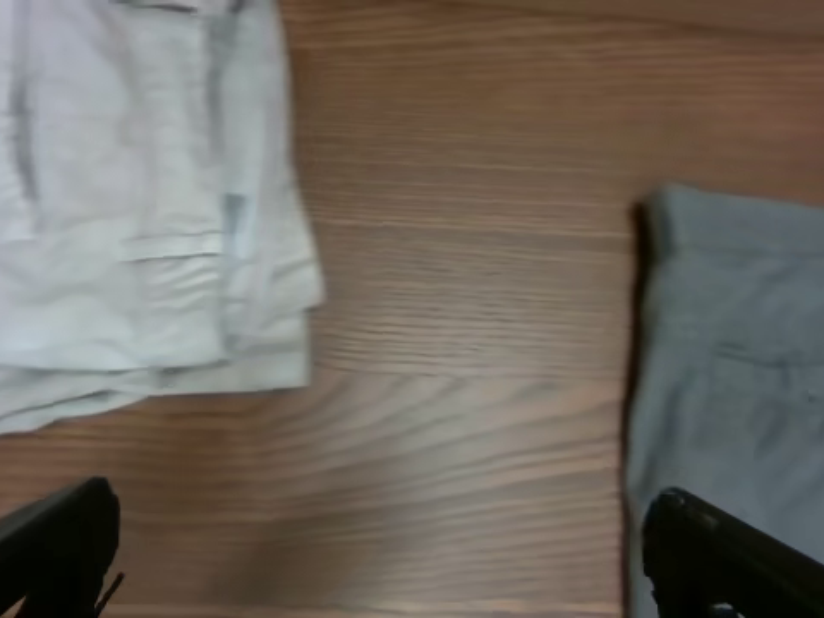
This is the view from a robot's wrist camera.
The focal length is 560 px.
With the gripper as reference, the grey cloth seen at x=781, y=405 sits to the right.
The grey cloth lies ahead of the gripper tips, along the gripper axis, by 20.4 cm.
